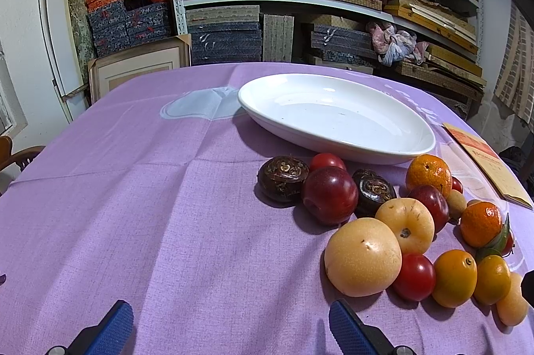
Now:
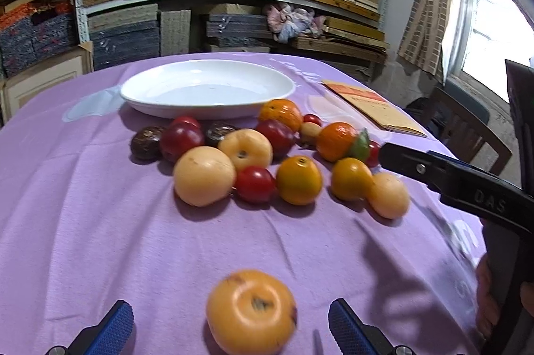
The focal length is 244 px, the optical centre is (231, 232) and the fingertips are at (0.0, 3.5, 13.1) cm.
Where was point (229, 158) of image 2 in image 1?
[397, 241]
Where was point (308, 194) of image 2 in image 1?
[461, 300]
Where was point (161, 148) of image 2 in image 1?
[304, 195]
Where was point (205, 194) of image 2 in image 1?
[366, 288]
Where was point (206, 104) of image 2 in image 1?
[354, 144]
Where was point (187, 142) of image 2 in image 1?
[343, 200]
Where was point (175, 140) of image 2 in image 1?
[328, 193]
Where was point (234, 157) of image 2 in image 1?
[398, 236]
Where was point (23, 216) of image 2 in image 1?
[100, 237]
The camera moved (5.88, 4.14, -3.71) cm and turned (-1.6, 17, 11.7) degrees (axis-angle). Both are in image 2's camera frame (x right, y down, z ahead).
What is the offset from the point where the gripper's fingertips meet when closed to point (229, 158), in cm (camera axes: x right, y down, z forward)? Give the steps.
In image 1: (397, 241)
Lens distortion: too large to triangulate
Estimated depth ≈ 19.3 cm
Right of the camera ≈ -0.2 cm
Down from the camera ≈ -6.1 cm
From the fingertips = (right, down, depth) - fingertips = (-0.2, -6.1, 19.3) - (0.0, 3.5, 13.1) = (-0.2, -9.6, 6.2) cm
Between the fingers? no
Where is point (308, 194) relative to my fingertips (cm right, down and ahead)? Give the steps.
In image 1: (461, 300)
Lens distortion: too large to triangulate
Estimated depth ≈ 17.2 cm
Right of the camera ≈ 5.7 cm
Down from the camera ≈ -2.8 cm
From the fingertips = (right, down, depth) - fingertips = (5.7, -2.8, 17.2) - (0.0, 3.5, 13.1) = (5.7, -6.3, 4.1) cm
Between the fingers? no
